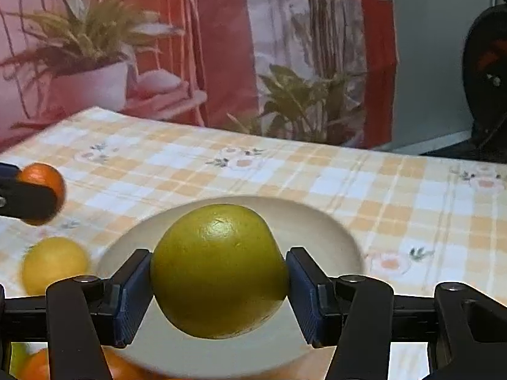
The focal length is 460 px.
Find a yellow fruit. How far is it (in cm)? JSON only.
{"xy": [218, 276], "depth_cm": 12.0}
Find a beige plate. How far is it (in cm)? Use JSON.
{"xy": [161, 348], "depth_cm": 27.6}
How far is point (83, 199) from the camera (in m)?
0.482
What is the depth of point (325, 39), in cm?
95.7
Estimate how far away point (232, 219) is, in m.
0.130
